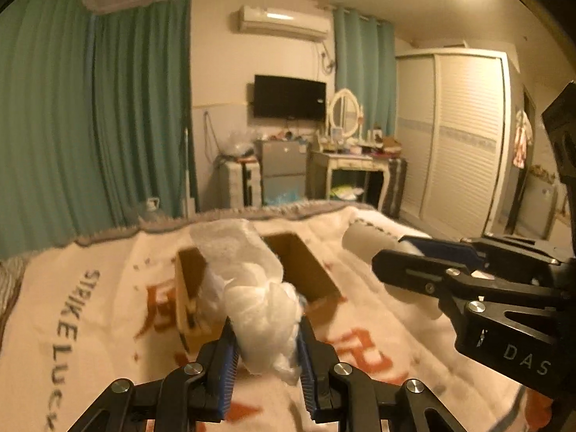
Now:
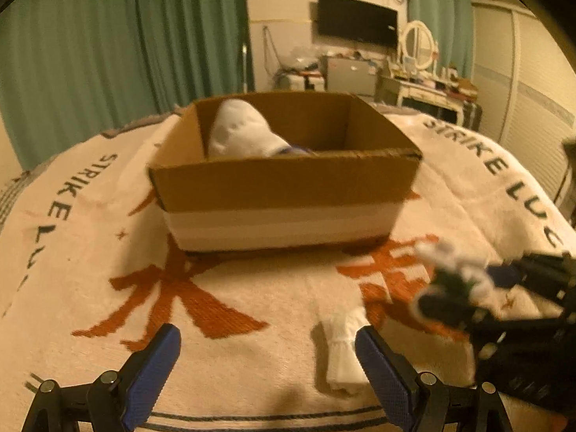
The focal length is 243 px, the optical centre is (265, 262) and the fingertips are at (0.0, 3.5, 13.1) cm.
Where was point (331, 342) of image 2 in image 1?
[300, 411]
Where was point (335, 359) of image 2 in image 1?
[305, 419]
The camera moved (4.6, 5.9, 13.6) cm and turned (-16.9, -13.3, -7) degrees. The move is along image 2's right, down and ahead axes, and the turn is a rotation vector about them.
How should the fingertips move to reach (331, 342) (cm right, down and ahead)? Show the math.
Match in image 1: (300, 411)
Lens distortion: too large to triangulate
Depth by eye ≈ 15.6 cm
Right of the camera ≈ 4.5 cm
Down from the camera ≈ 5.5 cm
Offset = (right, down, depth) - fingertips = (4.5, 5.5, 15.6) - (0.0, 3.5, 13.1) = (4.5, 2.0, 2.5) cm
Is that point where the fingertips would close? no
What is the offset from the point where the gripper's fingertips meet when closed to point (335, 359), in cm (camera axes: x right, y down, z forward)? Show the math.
Match in image 1: (305, 419)
Lens distortion: too large to triangulate
Depth by eye ≈ 14.4 cm
Right of the camera ≈ 4.5 cm
Down from the camera ≈ 6.3 cm
Offset = (right, down, depth) - fingertips = (4.5, 6.3, 14.4) - (0.0, 3.5, 13.1) = (4.5, 2.8, 1.3) cm
Is that point where the fingertips would close? no
